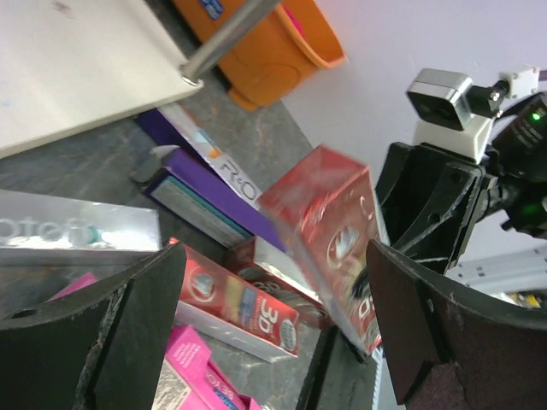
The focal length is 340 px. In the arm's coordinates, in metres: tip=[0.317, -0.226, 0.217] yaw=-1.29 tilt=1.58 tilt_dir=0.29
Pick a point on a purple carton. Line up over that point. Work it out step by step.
Purple carton: pixel (175, 179)
Where the gripper would land: (86, 350)
Error right in the picture: about 0.014 m
Error up in the picture: about 0.169 m
Picture right, in the arm's axes = (cos(yaw), sin(yaw)) = (cos(-1.29), sin(-1.29)) = (0.277, -0.961)
Picture up, in the arm's axes = (-sin(yaw), cos(yaw)) = (0.961, 0.277)
Move = error right * picture right + error up * picture up = 0.014 * (0.277, -0.961) + 0.169 * (0.961, 0.277) = (0.166, 0.033) m
Target = tip + move = (0.317, -0.226) + (0.166, 0.033) = (0.483, -0.193) m
Distance to move = sqrt(0.166^2 + 0.033^2) = 0.169 m
Lined up to begin with (within 0.02 m)? 0.169 >= 0.02, so no
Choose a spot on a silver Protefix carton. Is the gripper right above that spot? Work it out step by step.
Silver Protefix carton: pixel (46, 230)
Where the gripper would land: (86, 350)
Error right in the picture: about -0.068 m
Error up in the picture: about 0.061 m
Picture right, in the arm's axes = (cos(yaw), sin(yaw)) = (cos(-1.29), sin(-1.29)) = (0.277, -0.961)
Picture up, in the arm's axes = (-sin(yaw), cos(yaw)) = (0.961, 0.277)
Move = error right * picture right + error up * picture up = -0.068 * (0.277, -0.961) + 0.061 * (0.961, 0.277) = (0.040, 0.082) m
Target = tip + move = (0.317, -0.226) + (0.040, 0.082) = (0.357, -0.144) m
Distance to move = sqrt(0.040^2 + 0.082^2) = 0.091 m
Lined up (within 0.02 m)? 0.091 >= 0.02, so no
